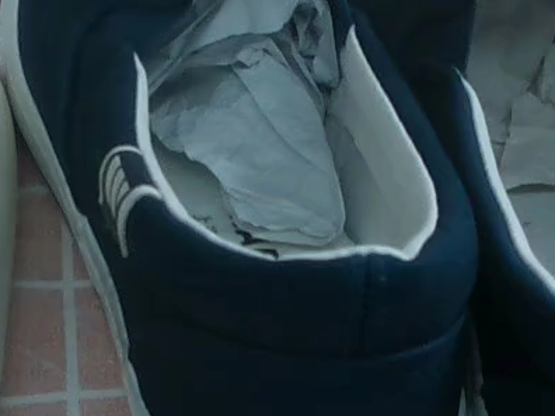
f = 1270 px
Question: distance camera the point at (159, 143)
[centimeters] Return JSON.
Answer: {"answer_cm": 30.1}

Question: Along the viewing direction, how far away is the point at (177, 257) in centimeters? Return JSON.
Answer: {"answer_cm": 22.0}

Question: What's the z-distance of the point at (536, 151) from the camera in centimeters? Return JSON.
Answer: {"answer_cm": 30.4}

Question: In this picture, how far from the camera is the point at (103, 362) in centimeters? Return JSON.
Answer: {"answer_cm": 31.3}

